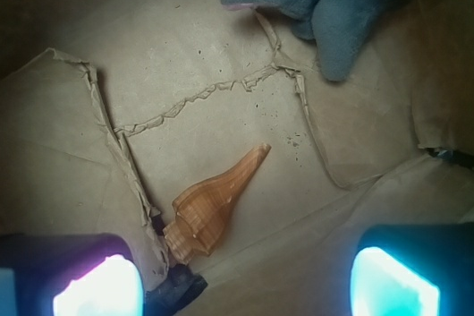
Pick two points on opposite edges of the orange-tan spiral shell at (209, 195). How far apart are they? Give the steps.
Actual size ≈ 2.8 cm
Edge pixels: (191, 186), (234, 209)
Size in pixels = √((234 − 191)² + (209 − 186)²) = 49 px
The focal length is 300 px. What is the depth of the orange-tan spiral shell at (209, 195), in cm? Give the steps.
Depth = focal length × actual size / size in pixels = 300 × 2.8 / 49 = 17.1 cm
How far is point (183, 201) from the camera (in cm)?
16.2
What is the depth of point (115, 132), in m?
0.18
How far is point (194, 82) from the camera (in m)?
0.18
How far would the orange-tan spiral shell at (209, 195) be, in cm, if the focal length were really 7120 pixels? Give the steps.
Depth = focal length × actual size / size in pixels = 7120 × 2.8 / 49 = 406.9 cm
